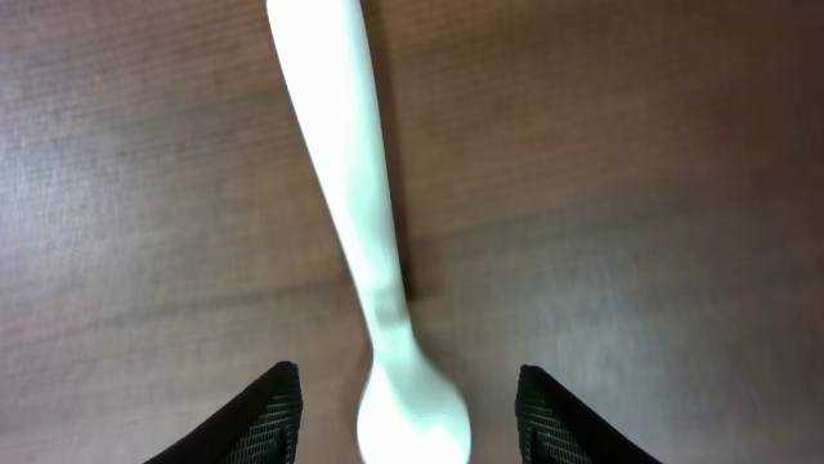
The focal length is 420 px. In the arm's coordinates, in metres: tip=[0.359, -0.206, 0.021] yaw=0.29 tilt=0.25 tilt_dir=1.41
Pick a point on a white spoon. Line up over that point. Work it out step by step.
White spoon: at (413, 418)
Going straight down, the gripper lands at: (398, 335)
Error right in the picture: about 0.004 m
Error up in the picture: about -0.026 m
Picture right, in the arm's axes = (cos(yaw), sin(yaw)) = (cos(0.29), sin(0.29)) = (0.958, 0.286)
Picture up, in the arm's axes = (-sin(yaw), cos(yaw)) = (-0.286, 0.958)
Move = error right * picture right + error up * picture up = 0.004 * (0.958, 0.286) + (-0.026) * (-0.286, 0.958) = (0.011, -0.024) m
Target = tip + move = (0.359, -0.206) + (0.011, -0.024) = (0.370, -0.230) m
Length of the move = sqrt(0.011^2 + (-0.024)^2) = 0.026 m
Lined up already (within 0.02 m)? 0.026 >= 0.02, so no
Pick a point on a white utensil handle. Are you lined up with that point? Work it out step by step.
White utensil handle: at (318, 32)
Going straight down, the gripper lands at: (398, 335)
Error right in the picture: about -0.020 m
Error up in the picture: about 0.079 m
Picture right, in the arm's axes = (cos(yaw), sin(yaw)) = (cos(0.29), sin(0.29)) = (0.958, 0.286)
Picture up, in the arm's axes = (-sin(yaw), cos(yaw)) = (-0.286, 0.958)
Move = error right * picture right + error up * picture up = -0.020 * (0.958, 0.286) + 0.079 * (-0.286, 0.958) = (-0.042, 0.070) m
Target = tip + move = (0.359, -0.206) + (-0.042, 0.070) = (0.317, -0.136) m
Length of the move = sqrt((-0.042)^2 + 0.070^2) = 0.082 m
Lined up (within 0.02 m)? 0.082 >= 0.02, so no
